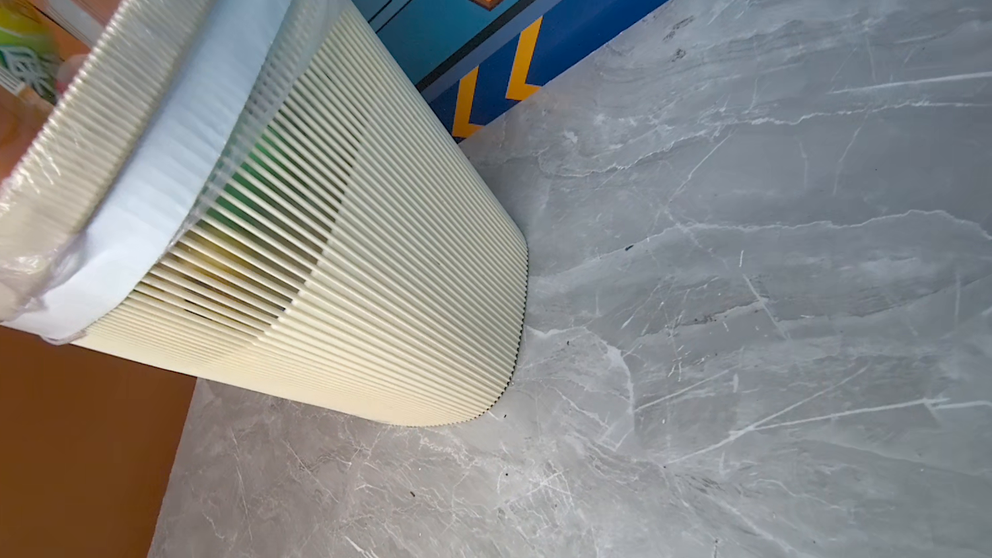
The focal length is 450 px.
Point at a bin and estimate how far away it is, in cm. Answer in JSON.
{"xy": [246, 224], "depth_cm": 19.8}
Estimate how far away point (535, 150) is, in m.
0.471
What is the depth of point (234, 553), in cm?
52.2
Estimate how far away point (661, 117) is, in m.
0.391
